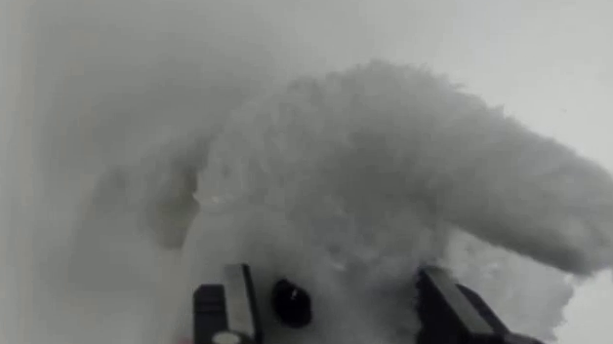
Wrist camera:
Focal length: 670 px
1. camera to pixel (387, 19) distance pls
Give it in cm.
24.7
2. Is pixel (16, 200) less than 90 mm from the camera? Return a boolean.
False
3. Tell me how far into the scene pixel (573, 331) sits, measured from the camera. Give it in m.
0.281
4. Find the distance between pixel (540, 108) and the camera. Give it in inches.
10.5
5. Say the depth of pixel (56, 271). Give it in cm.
22.3
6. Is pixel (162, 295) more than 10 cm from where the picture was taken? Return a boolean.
True
